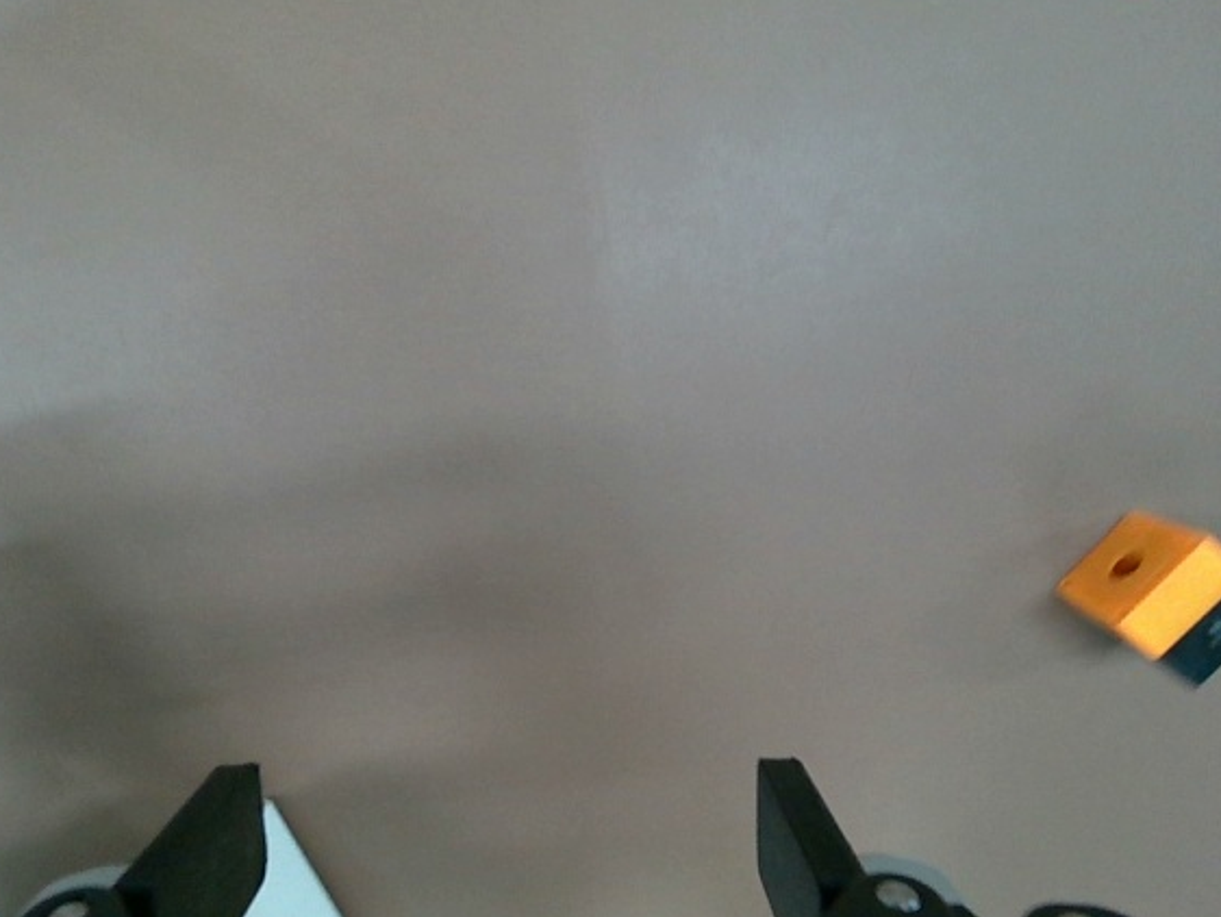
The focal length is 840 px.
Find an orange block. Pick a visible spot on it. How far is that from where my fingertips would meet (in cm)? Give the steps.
Where the fingertips would meet: pixel (510, 776), depth ≈ 16.4 cm
Orange block: pixel (1156, 574), depth ≈ 50.4 cm
Ahead = object depth - fingertip depth = 50.4 - 16.4 = 34.0 cm
Right of the fingertips ≈ 36.8 cm
Down from the fingertips ≈ 0.3 cm
Distance = sqrt(ahead^2 + right^2 + down^2) = sqrt(34.0^2 + 36.8^2 + 0.3^2) = 50.1 cm
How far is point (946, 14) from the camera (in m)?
0.512
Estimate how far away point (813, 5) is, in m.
0.515
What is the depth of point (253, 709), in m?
0.622
